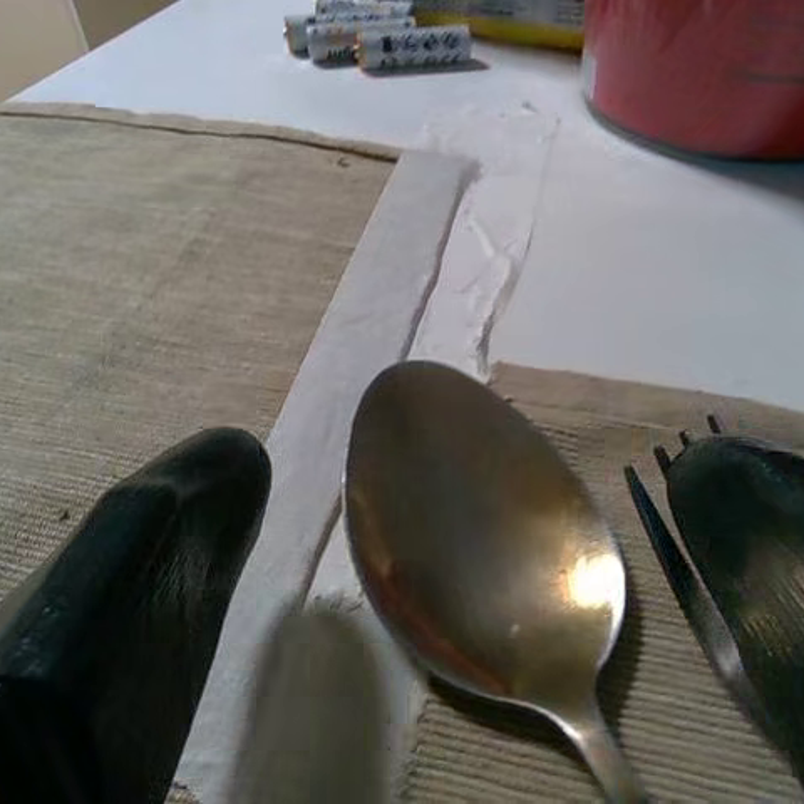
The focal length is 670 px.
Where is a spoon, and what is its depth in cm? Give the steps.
Location: (476, 543)
Opposite edges: (416, 664), (600, 513)
Size in pixels = sqrt((600 - 416)^2 + (664 - 513)^2) = 238 px
True size ≈ 3.8 cm
Distance = focal length * true size / size in pixels = 670 * 3.8 / 238 = 10.7 cm
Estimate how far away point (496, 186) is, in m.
0.20
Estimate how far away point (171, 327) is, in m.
0.15
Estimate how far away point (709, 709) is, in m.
0.09
